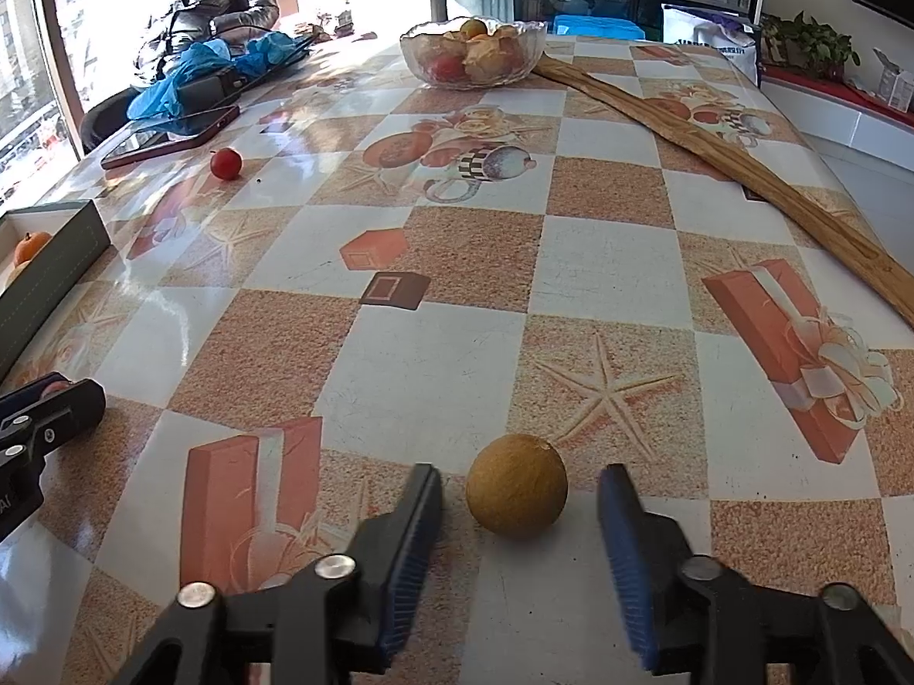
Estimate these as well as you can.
With two side-by-side cameras at this spot, which would have the smaller pixel offset between views: the phone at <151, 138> or the round tan-yellow fruit at <516, 480>? Answer: The phone
Pulled directly away from the camera, would the round tan-yellow fruit at <516, 480> lead the way ahead of the small red fruit at <225, 163>? Answer: No
If the wrist turned the camera away from the phone, would it be turning left or right? Answer: Right
If arms enter from the left and right edges of the photo and the nearer arm always does the grasp, should the left arm take the small red fruit at <225, 163>? Answer: Yes
If a strip of tape covers one side edge of the picture far enough to hide the round tan-yellow fruit at <516, 480> but not the phone, which edge is it on: right or left? Answer: Right
If the left and right halves of the photo were swapped, would the small red fruit at <225, 163> end up in the left half? Answer: No
